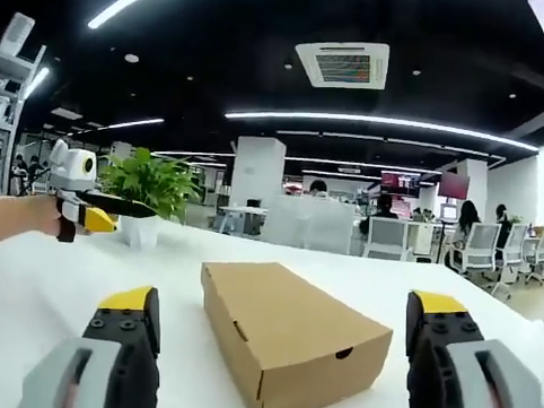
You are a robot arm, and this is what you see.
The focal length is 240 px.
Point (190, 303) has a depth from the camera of 42.0 cm.
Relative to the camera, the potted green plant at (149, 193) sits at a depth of 66.0 cm.
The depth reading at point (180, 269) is 59.1 cm.
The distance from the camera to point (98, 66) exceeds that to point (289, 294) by 218.5 cm.
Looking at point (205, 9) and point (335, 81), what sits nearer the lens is point (205, 9).
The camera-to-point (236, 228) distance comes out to 440.4 cm.
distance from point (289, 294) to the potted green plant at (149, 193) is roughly 54.9 cm
